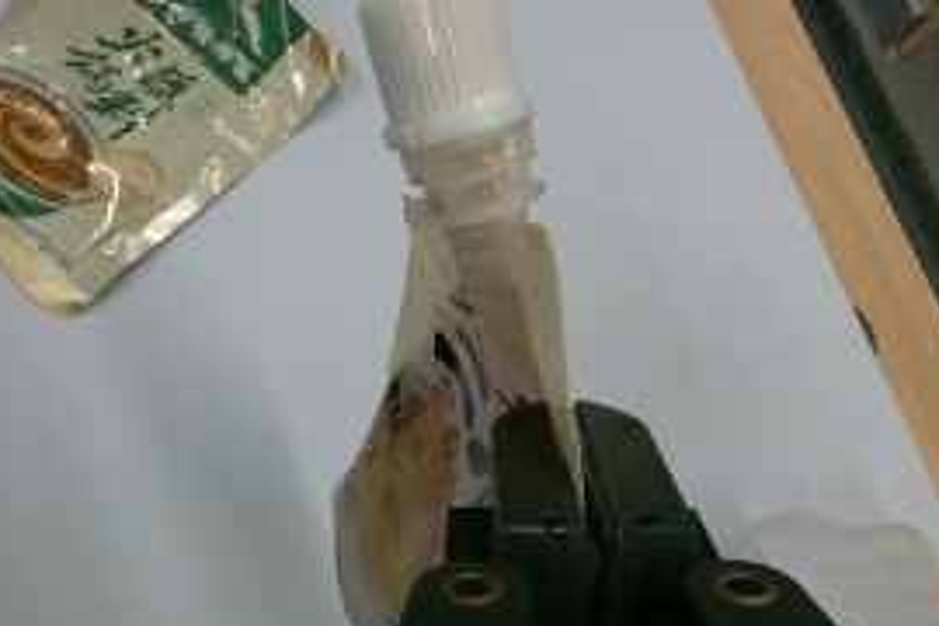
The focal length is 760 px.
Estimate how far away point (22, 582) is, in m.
0.29
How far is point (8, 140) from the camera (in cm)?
30.8
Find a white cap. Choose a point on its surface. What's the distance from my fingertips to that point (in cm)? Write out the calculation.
Where the fingertips would meet: at (555, 460), depth ≈ 11.2 cm
White cap: at (439, 43), depth ≈ 8.7 cm
Ahead = object depth − fingertip depth = 8.7 − 11.2 = -2.5 cm
Right of the fingertips ≈ -1.5 cm
Down from the fingertips ≈ -4.9 cm
Distance = √(ahead² + right² + down²) = √((-2.5)² + (-1.5)² + (-4.9)²) = 5.7 cm
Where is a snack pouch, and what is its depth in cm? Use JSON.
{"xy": [71, 137], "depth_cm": 31.7}
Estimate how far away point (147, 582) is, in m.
0.30
